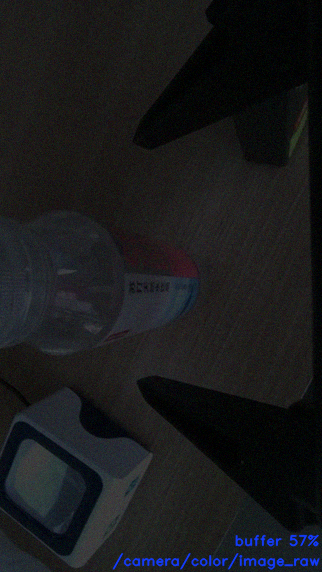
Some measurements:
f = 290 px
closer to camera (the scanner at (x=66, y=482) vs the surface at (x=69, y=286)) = surface at (x=69, y=286)
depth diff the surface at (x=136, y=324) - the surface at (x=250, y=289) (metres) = -0.105
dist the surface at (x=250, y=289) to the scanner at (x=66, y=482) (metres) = 0.208
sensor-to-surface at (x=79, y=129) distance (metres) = 0.281
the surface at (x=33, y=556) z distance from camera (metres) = 0.287
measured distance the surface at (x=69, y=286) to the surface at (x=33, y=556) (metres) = 0.350
